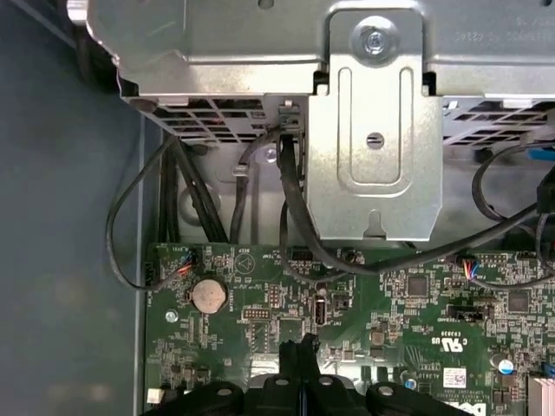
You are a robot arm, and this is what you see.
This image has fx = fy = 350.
- Which is the closer of the two, pixel (x=176, y=263) or pixel (x=173, y=63)?
- pixel (x=173, y=63)
- What's the camera's distance to the round silver coin battery at (x=209, y=297)? Round it.
- roughly 20cm
- Estimate the camera's range to pixel (x=68, y=384). Round it.
- roughly 14cm
- please estimate depth for pixel (x=403, y=271)
Round it.
- roughly 20cm
- Compute the norm of the vector from pixel (x=173, y=63) to the round silver coin battery at (x=209, y=297). Round it.
- roughly 13cm
- Work out which of pixel (x=501, y=359) and pixel (x=16, y=317) is closer to the camera.
- pixel (x=16, y=317)
- Need depth of pixel (x=120, y=276) from the camera. Round it.
- roughly 17cm
- Next, the distance between pixel (x=403, y=271) and pixel (x=16, y=317). Round it.
- roughly 19cm
